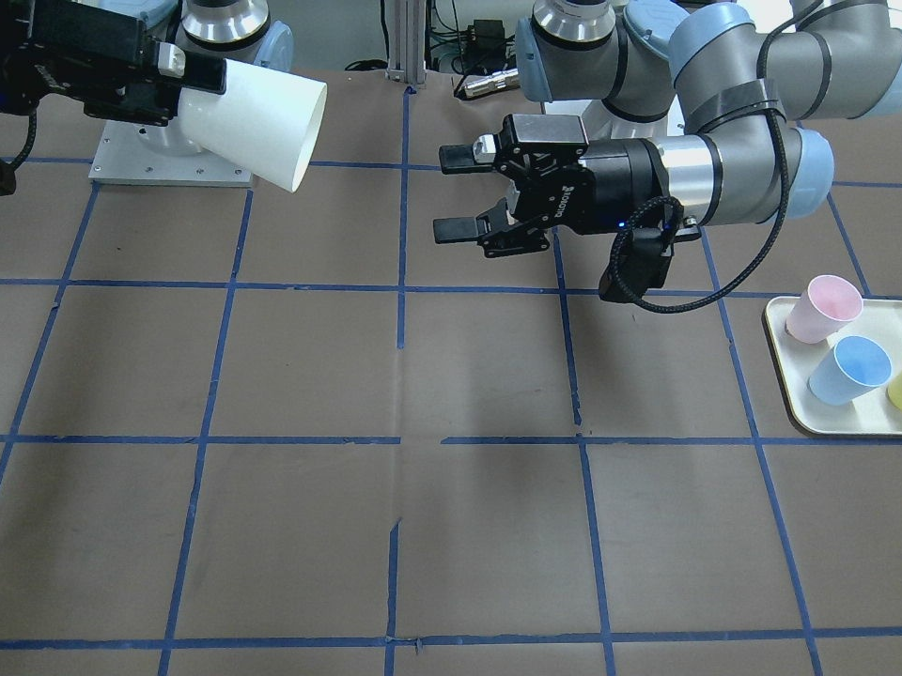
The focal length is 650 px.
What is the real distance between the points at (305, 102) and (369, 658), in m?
0.585
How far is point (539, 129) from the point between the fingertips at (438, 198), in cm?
10.0
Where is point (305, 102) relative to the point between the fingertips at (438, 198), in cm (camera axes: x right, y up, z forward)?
-8.6, 4.3, -9.2
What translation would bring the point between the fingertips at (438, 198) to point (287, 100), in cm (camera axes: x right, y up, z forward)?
-9.7, 4.4, -9.4
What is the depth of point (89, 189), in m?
1.041
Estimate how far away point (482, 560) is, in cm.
78.3
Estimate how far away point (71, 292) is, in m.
0.943
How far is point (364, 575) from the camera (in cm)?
76.9
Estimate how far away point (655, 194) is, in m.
0.516
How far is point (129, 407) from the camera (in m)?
0.862
